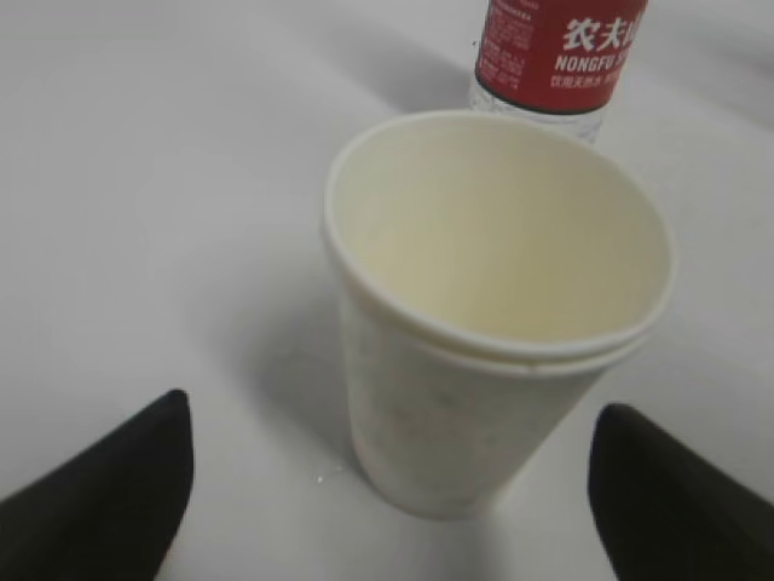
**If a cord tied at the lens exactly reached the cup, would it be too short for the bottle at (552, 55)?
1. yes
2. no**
1

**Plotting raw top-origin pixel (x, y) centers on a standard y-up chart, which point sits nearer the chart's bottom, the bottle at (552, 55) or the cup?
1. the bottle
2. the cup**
1

